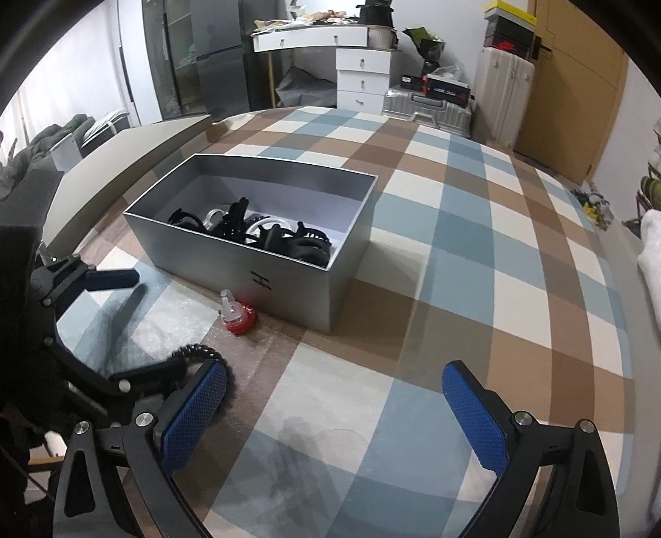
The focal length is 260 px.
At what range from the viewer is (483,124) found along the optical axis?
1.170 m

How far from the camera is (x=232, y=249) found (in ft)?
0.450

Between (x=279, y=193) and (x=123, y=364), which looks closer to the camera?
(x=123, y=364)

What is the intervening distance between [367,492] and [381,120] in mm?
556

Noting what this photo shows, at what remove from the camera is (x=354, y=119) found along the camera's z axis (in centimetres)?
45.5

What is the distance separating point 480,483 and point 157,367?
209 millimetres

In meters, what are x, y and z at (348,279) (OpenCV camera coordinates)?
(0.012, 0.007, 0.178)

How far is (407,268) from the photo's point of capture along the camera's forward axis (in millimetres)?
207

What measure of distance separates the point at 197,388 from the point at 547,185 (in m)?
0.557

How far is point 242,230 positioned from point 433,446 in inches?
8.36

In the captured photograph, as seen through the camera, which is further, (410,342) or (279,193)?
(279,193)

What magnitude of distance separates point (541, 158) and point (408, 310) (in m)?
2.243

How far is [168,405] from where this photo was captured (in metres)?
0.068

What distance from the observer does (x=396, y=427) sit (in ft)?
0.422

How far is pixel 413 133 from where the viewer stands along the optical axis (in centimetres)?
41.5

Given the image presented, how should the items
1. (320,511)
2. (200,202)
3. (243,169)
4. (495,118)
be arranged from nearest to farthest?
(320,511)
(243,169)
(200,202)
(495,118)

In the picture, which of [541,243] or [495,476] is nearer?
[495,476]

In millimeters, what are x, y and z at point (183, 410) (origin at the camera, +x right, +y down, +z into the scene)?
(-49, 46, 68)

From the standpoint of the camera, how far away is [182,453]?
5.9 cm

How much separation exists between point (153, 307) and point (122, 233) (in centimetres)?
14.7

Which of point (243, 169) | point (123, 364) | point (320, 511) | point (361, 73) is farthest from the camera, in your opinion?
point (361, 73)

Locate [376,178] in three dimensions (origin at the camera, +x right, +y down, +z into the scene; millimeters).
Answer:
(32, -64, 176)

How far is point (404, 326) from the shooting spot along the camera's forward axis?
0.173 m
